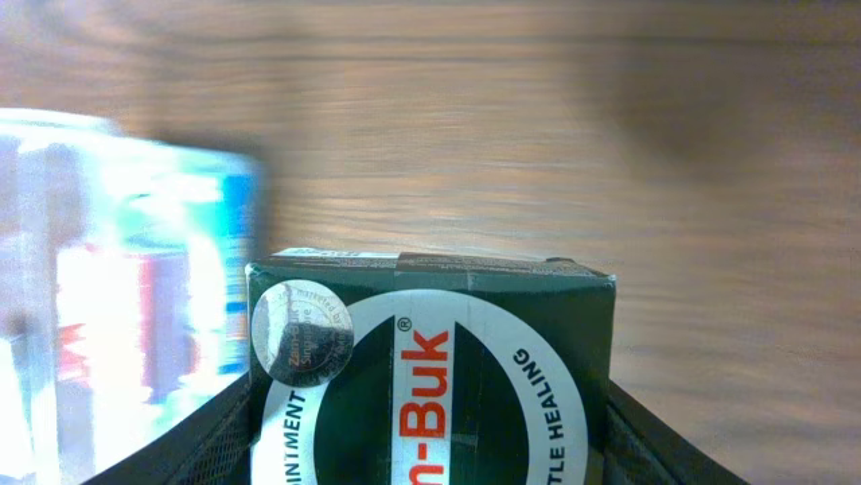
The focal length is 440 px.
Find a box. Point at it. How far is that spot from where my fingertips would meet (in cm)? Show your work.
Where the fingertips would meet: pixel (425, 401), depth ≈ 9.5 cm
Box: pixel (455, 398), depth ≈ 7.1 cm
Forward = object depth - fingertip depth = 7.1 - 9.5 = -2.4 cm
Right of the fingertips ≈ 0.5 cm
Down from the fingertips ≈ -0.9 cm
Total distance = √(forward² + right² + down²) = √((-2.4)² + 0.5² + (-0.9)²) = 2.6 cm
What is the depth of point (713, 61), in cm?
17.0
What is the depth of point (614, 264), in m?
0.19
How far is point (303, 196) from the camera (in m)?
0.26
